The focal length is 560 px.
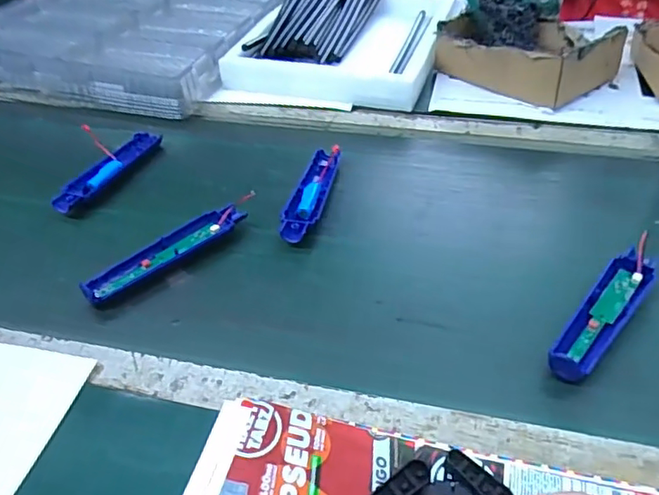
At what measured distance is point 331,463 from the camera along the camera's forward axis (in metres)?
0.373

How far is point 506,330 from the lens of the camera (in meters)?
0.486

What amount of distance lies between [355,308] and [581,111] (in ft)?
1.520

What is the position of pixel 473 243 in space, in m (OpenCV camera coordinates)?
(0.146, -0.004, 0.567)

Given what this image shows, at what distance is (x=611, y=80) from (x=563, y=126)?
16.4 centimetres

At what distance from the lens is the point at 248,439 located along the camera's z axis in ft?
1.257

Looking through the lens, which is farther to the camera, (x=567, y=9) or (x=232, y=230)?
(x=567, y=9)

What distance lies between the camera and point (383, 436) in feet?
1.266

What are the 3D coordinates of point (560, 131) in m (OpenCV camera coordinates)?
(0.298, -0.150, 0.720)

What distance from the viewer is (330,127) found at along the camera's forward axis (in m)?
0.759

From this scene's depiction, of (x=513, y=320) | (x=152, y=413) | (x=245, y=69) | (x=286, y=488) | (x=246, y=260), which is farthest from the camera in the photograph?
(x=245, y=69)

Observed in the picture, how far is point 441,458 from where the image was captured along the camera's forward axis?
37.2 centimetres

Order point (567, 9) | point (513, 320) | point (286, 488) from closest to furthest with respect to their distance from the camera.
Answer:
point (286, 488) < point (513, 320) < point (567, 9)

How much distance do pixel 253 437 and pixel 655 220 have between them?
1.575 ft

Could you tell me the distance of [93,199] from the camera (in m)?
0.640

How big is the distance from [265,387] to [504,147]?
0.450 meters

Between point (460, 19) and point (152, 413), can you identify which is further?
point (460, 19)

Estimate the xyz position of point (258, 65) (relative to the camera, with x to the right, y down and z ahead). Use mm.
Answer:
(-106, -272, 834)

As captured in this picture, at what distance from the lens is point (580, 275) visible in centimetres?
52.6

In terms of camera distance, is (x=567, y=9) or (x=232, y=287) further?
(x=567, y=9)

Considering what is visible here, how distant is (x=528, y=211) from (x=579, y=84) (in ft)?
0.906

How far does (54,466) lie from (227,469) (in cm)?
12.5

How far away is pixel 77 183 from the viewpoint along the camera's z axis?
0.652 meters
